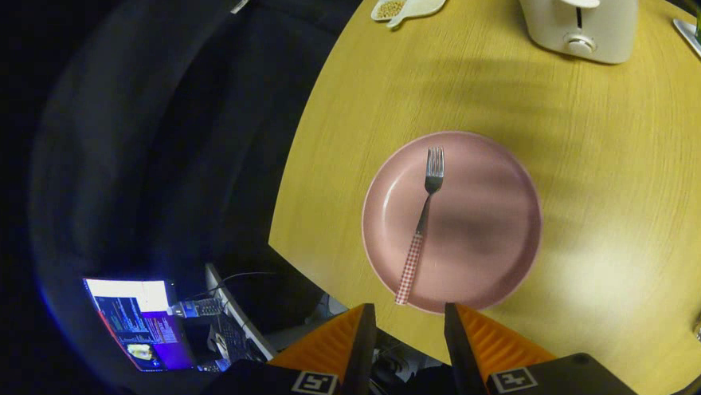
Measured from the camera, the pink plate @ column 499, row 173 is 24.1 centimeters away.
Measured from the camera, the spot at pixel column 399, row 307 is 32.4 centimeters away.
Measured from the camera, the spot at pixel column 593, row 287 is 15.7 centimeters away.
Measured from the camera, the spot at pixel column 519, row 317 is 20.9 centimeters away.
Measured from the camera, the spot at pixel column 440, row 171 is 29.3 centimeters away.
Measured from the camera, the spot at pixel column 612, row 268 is 14.6 centimeters away.
